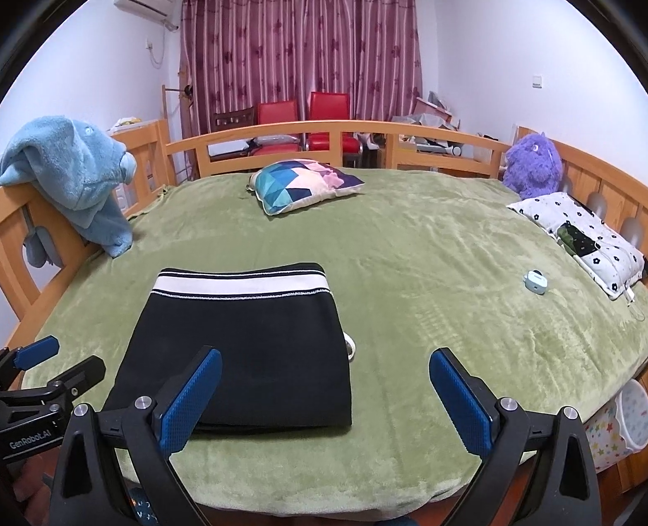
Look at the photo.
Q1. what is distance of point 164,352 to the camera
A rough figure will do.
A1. 29 centimetres

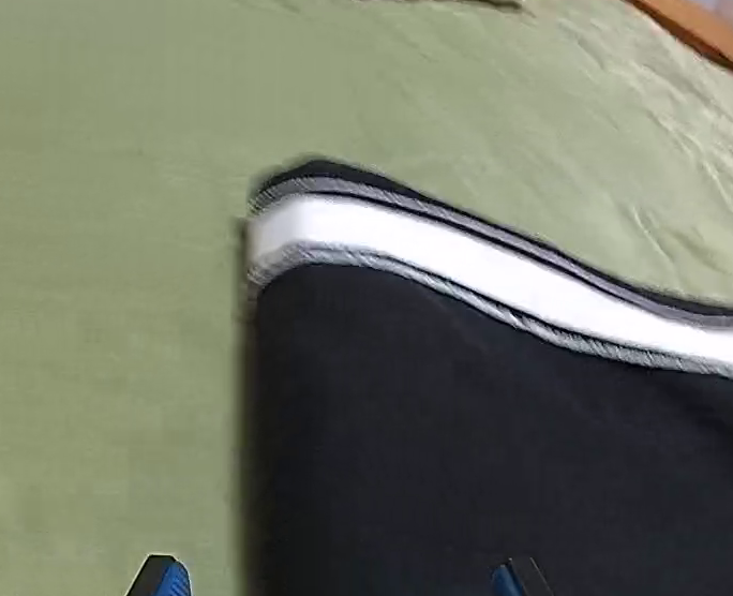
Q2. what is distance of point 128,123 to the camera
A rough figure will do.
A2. 31 centimetres

